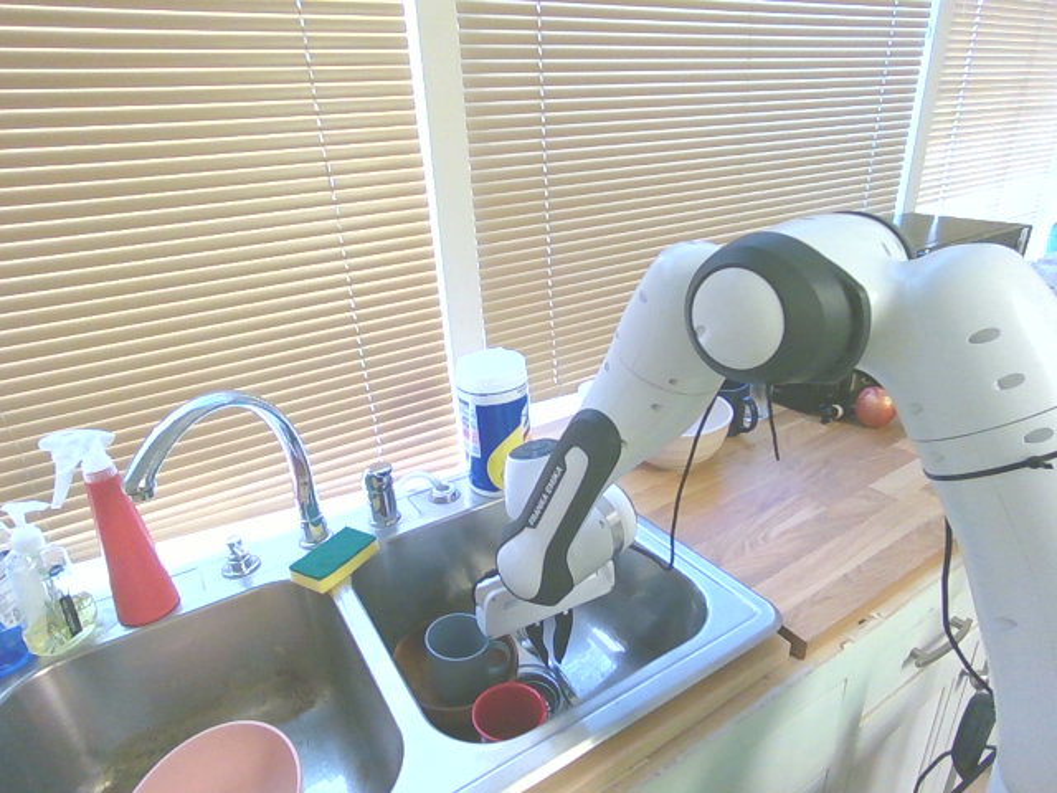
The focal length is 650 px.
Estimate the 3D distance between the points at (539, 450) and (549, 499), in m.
0.147
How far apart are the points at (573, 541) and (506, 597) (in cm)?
22.8
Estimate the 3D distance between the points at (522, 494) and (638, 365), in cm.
27.0
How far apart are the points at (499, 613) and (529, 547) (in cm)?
21.2
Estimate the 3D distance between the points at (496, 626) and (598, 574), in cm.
15.8
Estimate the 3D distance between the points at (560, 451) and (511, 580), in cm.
16.9
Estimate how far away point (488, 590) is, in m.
0.837
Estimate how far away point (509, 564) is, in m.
0.698
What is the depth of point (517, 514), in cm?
80.5
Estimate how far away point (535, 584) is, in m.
0.682
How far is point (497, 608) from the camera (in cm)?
84.3
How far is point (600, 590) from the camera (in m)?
0.912
